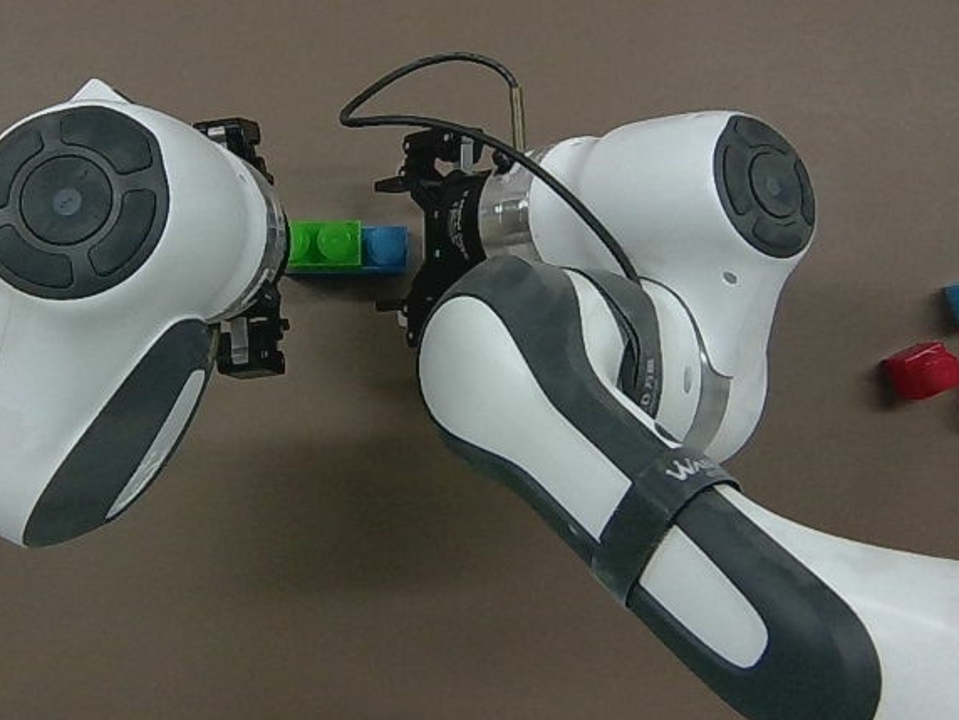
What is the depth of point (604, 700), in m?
0.82
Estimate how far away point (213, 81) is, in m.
0.87
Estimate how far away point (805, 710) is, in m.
0.39
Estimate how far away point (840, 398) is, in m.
0.84
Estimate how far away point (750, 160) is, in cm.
53.2
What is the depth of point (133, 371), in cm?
43.2
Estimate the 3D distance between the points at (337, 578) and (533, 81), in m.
0.40
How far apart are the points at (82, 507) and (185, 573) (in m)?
0.42
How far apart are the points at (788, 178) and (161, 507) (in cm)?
51.5
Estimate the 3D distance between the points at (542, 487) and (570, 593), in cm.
38.2
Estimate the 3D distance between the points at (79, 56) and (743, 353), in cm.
55.7
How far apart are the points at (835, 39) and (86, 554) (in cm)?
67.9
